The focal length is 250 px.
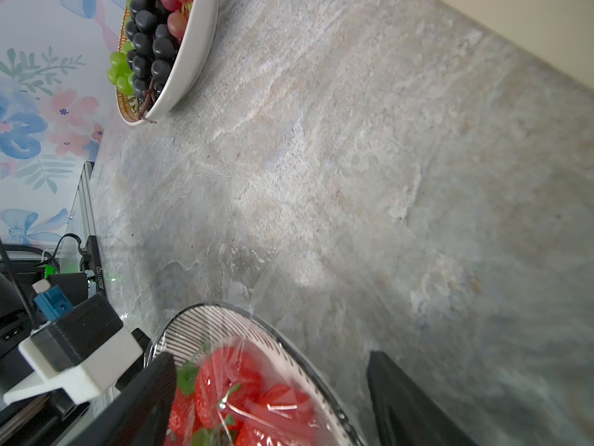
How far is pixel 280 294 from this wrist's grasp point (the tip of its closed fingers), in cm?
6.7

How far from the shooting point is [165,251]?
0.263m

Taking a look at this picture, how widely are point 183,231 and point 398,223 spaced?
0.200m

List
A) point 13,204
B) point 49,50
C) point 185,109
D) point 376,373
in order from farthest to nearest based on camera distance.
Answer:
point 13,204
point 49,50
point 185,109
point 376,373

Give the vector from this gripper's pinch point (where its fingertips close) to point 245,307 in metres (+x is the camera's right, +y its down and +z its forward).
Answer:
(-0.031, 0.007, 0.084)

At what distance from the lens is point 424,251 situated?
0.115 metres

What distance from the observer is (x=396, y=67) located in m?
0.128

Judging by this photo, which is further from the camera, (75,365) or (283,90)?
(283,90)

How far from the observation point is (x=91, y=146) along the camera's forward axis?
529 millimetres

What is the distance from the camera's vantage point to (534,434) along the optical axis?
0.091 metres

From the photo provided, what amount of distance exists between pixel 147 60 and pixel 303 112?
0.181m

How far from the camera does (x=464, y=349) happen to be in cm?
10.4

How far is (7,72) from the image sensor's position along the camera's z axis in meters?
0.384

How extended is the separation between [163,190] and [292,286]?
206 millimetres

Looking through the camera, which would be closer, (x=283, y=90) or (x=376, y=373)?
(x=376, y=373)

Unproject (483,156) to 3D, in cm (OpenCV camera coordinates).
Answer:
(7.3, -2.5, 10.5)

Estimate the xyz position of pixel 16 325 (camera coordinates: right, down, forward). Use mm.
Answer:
(-211, 72, 169)

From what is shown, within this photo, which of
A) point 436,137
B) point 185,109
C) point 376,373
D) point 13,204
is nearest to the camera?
point 376,373

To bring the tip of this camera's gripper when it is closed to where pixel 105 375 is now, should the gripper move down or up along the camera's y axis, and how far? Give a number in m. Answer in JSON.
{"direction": "down", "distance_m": 0.029}

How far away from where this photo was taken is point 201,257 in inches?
8.61

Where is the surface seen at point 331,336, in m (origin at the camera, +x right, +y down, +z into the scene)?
(0.018, 0.058, 0.138)

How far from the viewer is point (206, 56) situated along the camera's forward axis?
0.233m

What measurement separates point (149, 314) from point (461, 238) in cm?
30.5

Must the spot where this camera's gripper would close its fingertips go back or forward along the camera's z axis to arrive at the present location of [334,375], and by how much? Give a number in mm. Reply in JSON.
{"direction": "forward", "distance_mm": 40}

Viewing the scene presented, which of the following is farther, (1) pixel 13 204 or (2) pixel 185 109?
(1) pixel 13 204

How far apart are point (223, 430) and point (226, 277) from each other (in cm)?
9.3

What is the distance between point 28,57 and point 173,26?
40.9cm
